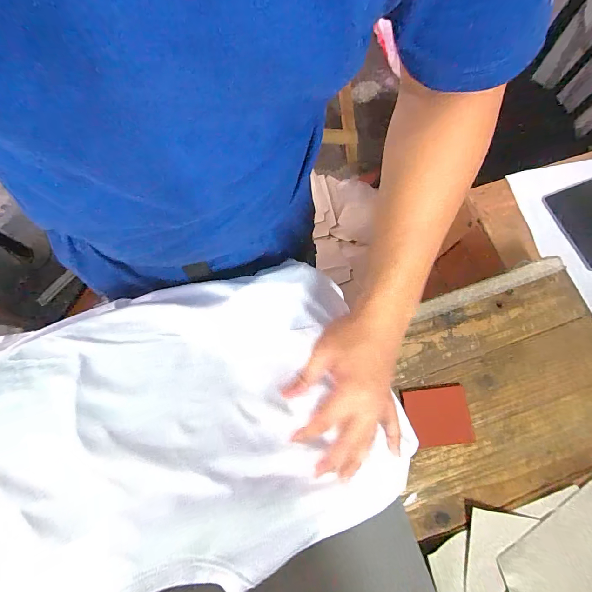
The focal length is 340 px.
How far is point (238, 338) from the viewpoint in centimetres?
37.0

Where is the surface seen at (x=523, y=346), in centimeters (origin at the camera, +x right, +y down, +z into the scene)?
(34.3, 7.6, 51.2)

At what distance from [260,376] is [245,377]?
0.016 meters

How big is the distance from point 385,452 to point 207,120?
34.8 centimetres

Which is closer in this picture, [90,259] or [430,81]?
[430,81]

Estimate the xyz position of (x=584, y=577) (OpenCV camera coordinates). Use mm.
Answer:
(353, 345, 416)

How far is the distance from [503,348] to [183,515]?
479mm

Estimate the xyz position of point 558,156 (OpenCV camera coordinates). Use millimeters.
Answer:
(729, -387, 942)

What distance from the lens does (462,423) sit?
47.6 centimetres

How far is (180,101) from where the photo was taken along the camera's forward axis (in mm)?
278

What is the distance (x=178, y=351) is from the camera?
37.6cm

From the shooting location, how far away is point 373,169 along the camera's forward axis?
4.368 feet

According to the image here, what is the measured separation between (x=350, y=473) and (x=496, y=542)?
274mm

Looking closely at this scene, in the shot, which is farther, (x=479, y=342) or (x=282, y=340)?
(x=479, y=342)

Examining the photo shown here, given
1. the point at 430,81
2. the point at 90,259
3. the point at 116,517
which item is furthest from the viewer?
the point at 90,259

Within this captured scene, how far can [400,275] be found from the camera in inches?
11.84

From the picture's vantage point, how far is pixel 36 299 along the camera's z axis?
1.157 meters

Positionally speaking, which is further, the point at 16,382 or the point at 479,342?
the point at 479,342

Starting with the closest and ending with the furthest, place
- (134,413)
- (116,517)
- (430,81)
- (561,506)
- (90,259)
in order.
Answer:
(430,81) < (116,517) < (134,413) < (90,259) < (561,506)

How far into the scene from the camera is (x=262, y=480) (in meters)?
0.328

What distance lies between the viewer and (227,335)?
371mm

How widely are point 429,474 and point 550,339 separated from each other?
27.6 centimetres

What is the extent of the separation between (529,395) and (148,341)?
521mm
